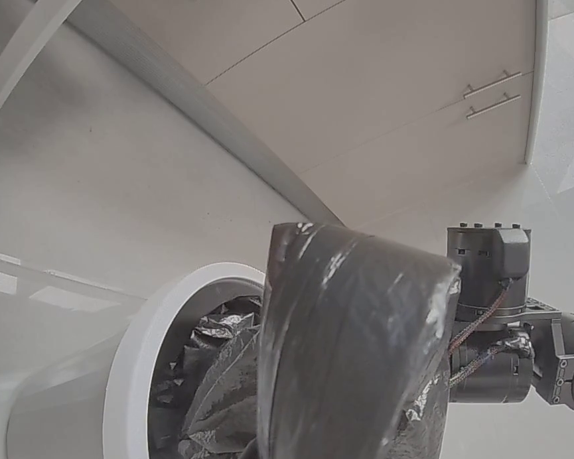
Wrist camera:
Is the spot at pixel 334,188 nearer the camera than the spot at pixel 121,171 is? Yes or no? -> No.
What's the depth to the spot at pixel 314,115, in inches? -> Approximately 29.9 in.
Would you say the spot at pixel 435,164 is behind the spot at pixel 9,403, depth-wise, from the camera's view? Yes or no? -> Yes.
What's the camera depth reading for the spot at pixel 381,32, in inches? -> Approximately 23.3 in.
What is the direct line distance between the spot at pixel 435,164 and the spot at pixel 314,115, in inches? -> Approximately 17.5 in.
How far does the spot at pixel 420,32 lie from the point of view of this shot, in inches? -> Approximately 23.6 in.
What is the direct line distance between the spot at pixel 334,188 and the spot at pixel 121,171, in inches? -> Approximately 25.4 in.
